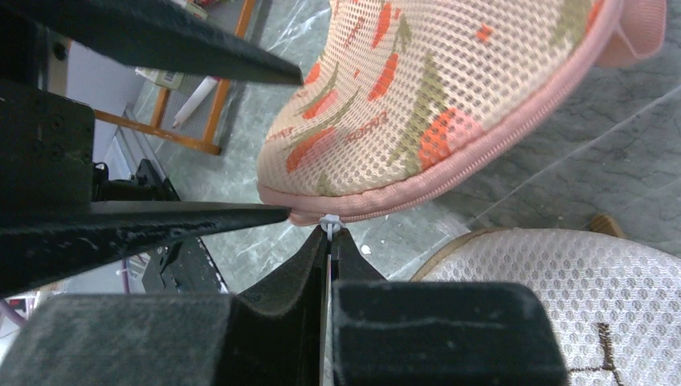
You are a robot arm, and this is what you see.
camera depth of the surface at 458,118: 11.0 cm
the surface at 430,207 z distance from camera: 22.6 cm
the surface at 83,209 depth value: 9.7 cm
camera depth of the surface at 85,135: 12.9 cm
est. distance the surface at 85,135 to the surface at 458,118: 13.4 cm
